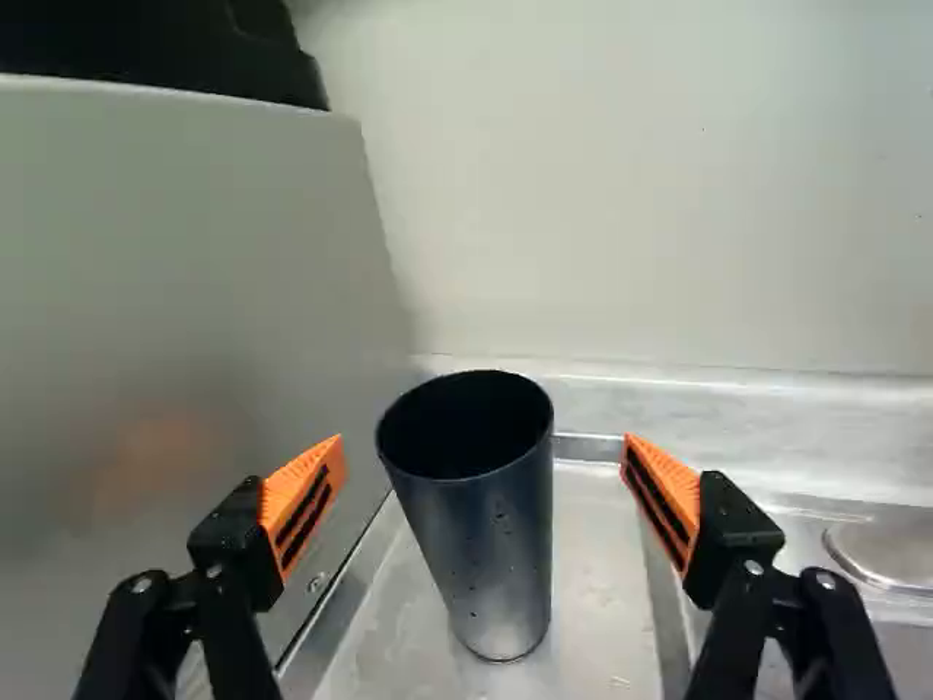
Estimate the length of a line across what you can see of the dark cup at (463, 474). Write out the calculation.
Real span ≈ 16.9 cm
Edges: (462, 642), (465, 372)
Span in the image = √((465 − 462)² + (642 − 372)²) = 270 px
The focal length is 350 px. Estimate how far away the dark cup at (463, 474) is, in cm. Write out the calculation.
Depth = focal length × real span / span in the image = 350 × 16.9 / 270 = 21.9 cm
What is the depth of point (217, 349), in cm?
17.0
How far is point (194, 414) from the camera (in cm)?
16.2
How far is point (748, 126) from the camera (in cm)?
24.4
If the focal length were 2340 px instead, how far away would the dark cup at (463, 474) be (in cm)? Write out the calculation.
Depth = focal length × real span / span in the image = 2340 × 16.9 / 270 = 146.5 cm
